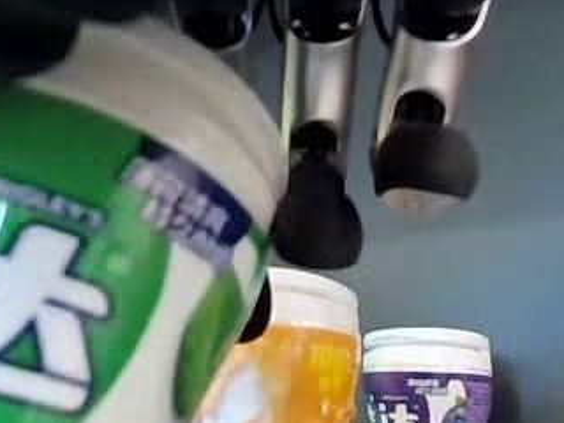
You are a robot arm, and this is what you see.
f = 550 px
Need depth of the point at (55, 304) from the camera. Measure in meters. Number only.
0.06
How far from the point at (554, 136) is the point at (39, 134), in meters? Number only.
0.29
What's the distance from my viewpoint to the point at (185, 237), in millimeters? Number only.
64
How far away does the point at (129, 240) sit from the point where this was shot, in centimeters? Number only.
6
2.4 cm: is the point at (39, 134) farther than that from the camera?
Yep
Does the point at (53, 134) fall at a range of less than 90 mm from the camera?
Yep
